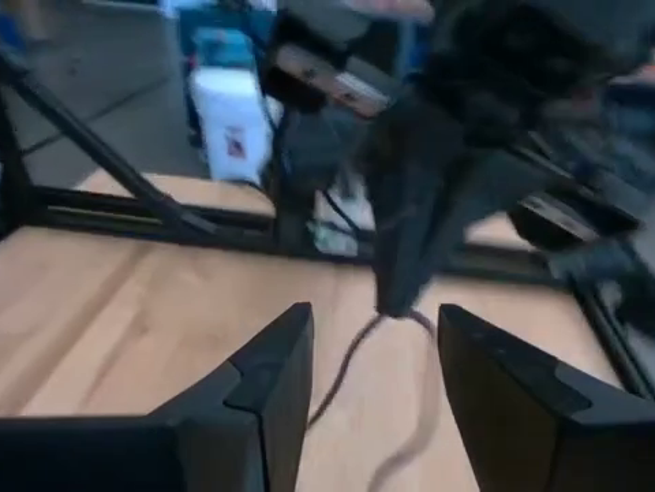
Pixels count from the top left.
Depth comparison of the surface at 419,291 and the surface at 66,439: the farther is the surface at 419,291.
Looking at the surface at 345,248 and the surface at 319,338, the one further back is the surface at 345,248.
By my estimate, the surface at 90,152 is 519 millimeters from the camera.
Straight-line distance, the surface at 90,152 to the surface at 66,439: 561 millimeters.
The direct distance between the surface at 419,291 and the surface at 603,334 works out to 411 millimeters.
The camera is separated from the surface at 526,347 by 83 millimeters.
